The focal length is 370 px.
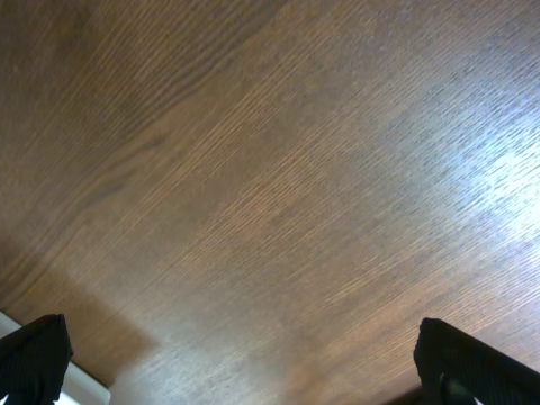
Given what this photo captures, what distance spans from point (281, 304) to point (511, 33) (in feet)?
0.792

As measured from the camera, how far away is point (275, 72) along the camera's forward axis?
0.236 meters

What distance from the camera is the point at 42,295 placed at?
1.033ft

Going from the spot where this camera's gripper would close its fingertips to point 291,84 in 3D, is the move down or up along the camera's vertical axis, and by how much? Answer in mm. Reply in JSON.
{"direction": "up", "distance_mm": 111}

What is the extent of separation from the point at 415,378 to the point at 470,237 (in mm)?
143

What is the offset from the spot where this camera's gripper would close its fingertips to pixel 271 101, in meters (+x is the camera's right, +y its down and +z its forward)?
(0.009, -0.101, 0.148)

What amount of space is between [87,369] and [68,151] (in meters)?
0.226

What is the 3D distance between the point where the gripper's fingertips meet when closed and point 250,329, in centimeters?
23.8

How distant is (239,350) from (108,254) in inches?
5.67

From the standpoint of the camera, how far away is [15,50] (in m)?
0.233

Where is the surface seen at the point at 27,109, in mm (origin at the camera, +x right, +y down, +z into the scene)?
(-176, -67, 249)

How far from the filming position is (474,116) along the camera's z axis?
24.3 cm

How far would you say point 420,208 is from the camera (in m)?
0.270

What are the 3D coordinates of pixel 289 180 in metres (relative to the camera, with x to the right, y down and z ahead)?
(0.013, -0.016, 0.264)

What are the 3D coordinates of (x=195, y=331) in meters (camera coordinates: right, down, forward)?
(-0.068, 0.116, 0.323)

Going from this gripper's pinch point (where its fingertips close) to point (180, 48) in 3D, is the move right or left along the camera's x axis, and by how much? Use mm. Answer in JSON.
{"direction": "left", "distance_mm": 50}

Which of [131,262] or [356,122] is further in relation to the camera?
[131,262]

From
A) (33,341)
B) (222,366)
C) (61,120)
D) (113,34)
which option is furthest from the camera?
(222,366)

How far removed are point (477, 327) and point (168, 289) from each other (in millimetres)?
256

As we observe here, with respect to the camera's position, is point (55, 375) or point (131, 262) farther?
point (131, 262)

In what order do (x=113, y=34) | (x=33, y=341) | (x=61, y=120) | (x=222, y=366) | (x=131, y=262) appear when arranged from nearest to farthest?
1. (x=33, y=341)
2. (x=113, y=34)
3. (x=61, y=120)
4. (x=131, y=262)
5. (x=222, y=366)

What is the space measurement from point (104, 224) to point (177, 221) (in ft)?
0.201

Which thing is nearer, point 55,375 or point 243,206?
point 55,375

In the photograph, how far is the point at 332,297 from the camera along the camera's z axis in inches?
11.91

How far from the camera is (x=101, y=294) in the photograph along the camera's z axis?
31.1cm

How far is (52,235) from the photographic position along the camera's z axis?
290 mm

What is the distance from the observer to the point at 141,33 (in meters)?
0.228
